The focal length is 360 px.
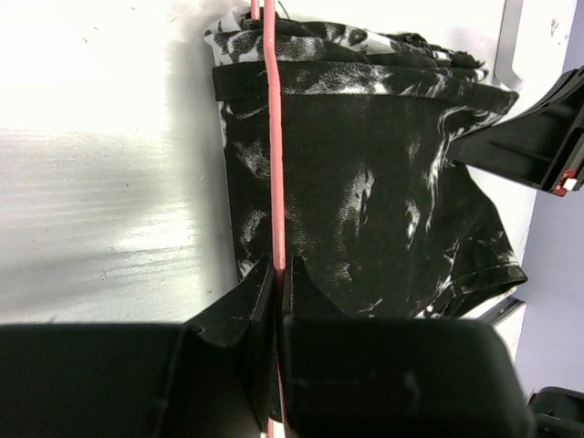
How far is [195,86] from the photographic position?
0.589ft

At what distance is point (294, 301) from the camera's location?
0.093 m

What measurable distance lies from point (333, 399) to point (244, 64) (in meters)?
0.168

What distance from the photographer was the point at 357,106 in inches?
8.45

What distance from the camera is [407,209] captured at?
0.916 ft

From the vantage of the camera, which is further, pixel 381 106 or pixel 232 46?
pixel 381 106

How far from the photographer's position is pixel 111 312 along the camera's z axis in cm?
17.4

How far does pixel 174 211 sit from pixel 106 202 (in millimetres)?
33

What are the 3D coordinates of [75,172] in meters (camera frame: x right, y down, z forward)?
(-0.094, -0.022, 0.152)

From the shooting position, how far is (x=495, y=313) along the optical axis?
64.3cm

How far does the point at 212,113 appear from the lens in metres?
0.188

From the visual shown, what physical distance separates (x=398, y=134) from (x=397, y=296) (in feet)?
0.424

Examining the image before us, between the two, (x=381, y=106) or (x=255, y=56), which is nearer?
(x=255, y=56)

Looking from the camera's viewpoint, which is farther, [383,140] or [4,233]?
[383,140]

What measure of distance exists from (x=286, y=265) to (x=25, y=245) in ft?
0.360

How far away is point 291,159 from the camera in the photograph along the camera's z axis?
0.643 ft

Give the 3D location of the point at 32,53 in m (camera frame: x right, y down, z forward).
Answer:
(-0.100, -0.065, 0.135)

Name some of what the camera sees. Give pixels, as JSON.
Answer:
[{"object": "hanger", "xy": [276, 164]}]
